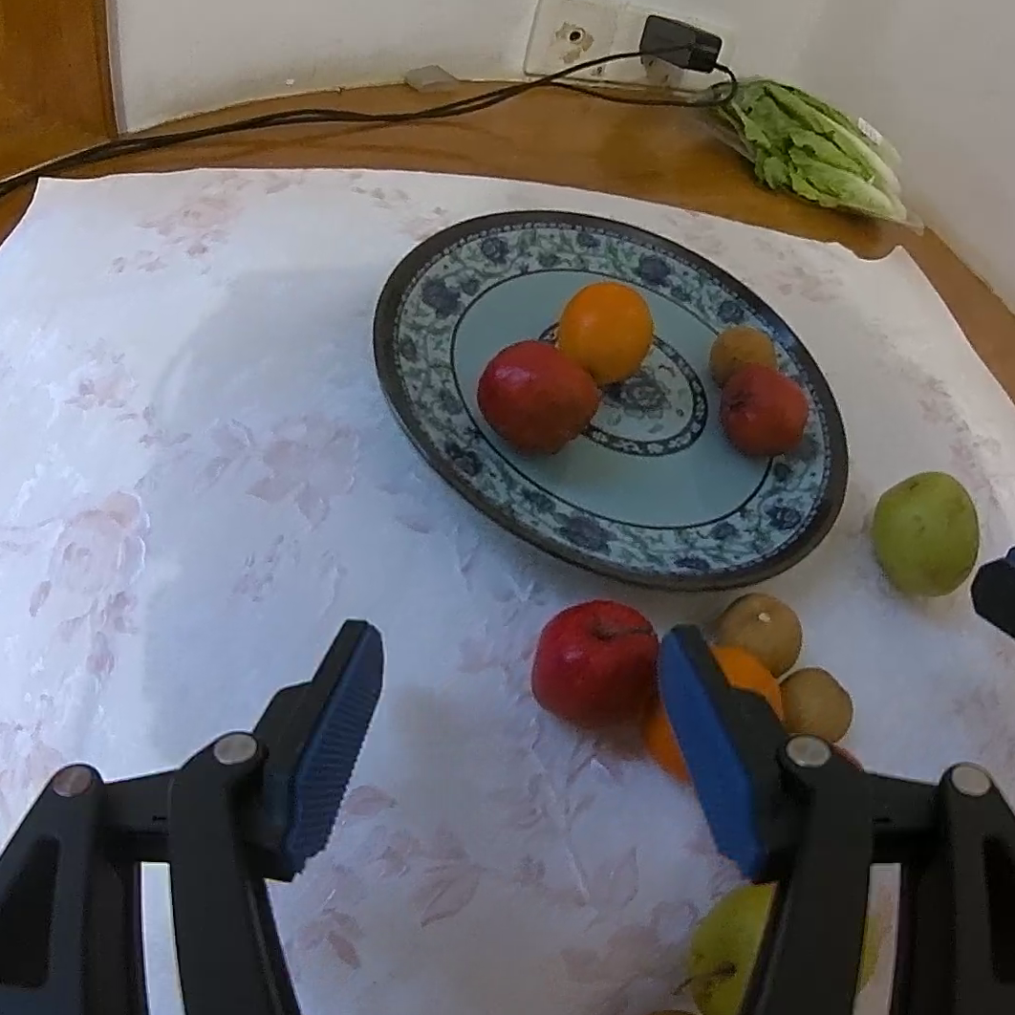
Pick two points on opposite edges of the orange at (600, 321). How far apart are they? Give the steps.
True size: about 3.1 cm
Opposite edges: (572, 297), (642, 359)
Size in pixels = sqrt((642 - 572)^2 + (359 - 297)^2) = 94 px
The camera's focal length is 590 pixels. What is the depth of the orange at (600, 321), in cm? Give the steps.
Distance = focal length * true size / size in pixels = 590 * 3.1 / 94 = 19.5 cm
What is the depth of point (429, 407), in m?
0.172
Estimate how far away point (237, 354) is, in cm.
18.3
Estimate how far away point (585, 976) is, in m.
0.102
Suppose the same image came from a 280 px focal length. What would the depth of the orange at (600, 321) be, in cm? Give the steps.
Distance = focal length * true size / size in pixels = 280 * 3.1 / 94 = 9.2 cm
